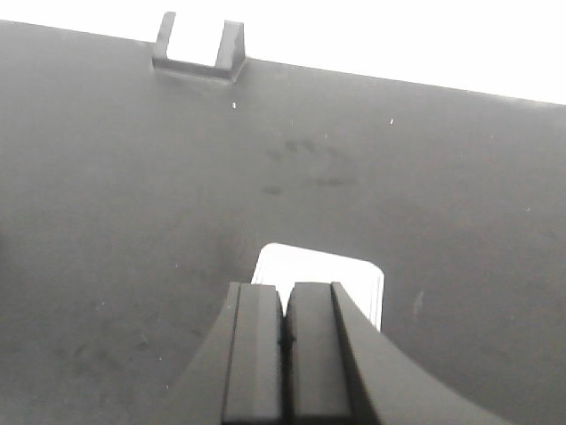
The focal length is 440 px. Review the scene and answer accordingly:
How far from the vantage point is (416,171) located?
2.119ft

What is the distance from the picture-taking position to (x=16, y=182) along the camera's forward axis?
0.592 meters

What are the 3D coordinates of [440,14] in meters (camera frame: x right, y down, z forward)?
(0.254, -0.319, 0.704)

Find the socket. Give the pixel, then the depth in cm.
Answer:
(198,48), 76.6 cm

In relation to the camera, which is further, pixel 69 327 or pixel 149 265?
pixel 149 265

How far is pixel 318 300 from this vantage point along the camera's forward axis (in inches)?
4.27

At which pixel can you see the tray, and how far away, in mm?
(354, 276), 517 mm

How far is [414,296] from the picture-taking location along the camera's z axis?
1.669 feet

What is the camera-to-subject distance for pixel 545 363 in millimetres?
464

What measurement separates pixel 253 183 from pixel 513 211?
357mm

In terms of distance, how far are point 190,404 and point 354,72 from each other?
0.807 meters

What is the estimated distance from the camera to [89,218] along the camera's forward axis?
0.558m

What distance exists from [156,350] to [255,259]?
0.148 metres

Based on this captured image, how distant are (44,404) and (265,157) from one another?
0.400 metres

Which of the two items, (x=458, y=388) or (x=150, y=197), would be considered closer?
(x=458, y=388)

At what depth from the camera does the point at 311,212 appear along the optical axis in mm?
583

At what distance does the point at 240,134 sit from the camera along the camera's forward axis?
0.682 m

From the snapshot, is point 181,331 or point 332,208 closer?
point 181,331

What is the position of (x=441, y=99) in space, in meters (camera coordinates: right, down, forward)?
(0.278, -0.199, 0.770)
